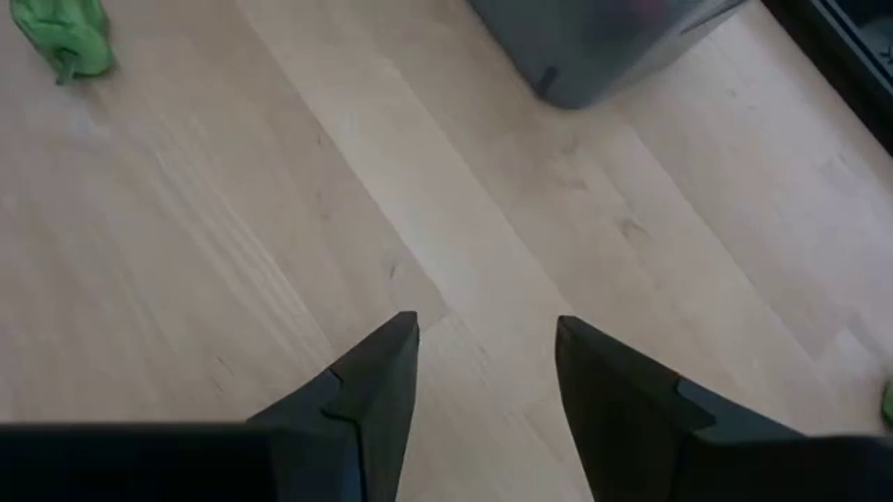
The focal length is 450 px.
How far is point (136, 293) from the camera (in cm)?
16.1
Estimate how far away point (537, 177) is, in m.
0.216
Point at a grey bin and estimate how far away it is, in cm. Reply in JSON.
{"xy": [583, 46], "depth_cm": 18.7}
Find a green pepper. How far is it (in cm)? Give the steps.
Position in the image: (63, 25)
Edge pixels: (32, 43), (106, 30)
Apparent span = sqrt((106 - 32)^2 + (43 - 30)^2) = 75 px
True span ≈ 2.6 cm
Depth = focal length * true span / apparent span = 450 * 2.6 / 75 = 15.6 cm
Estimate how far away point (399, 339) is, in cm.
8.7
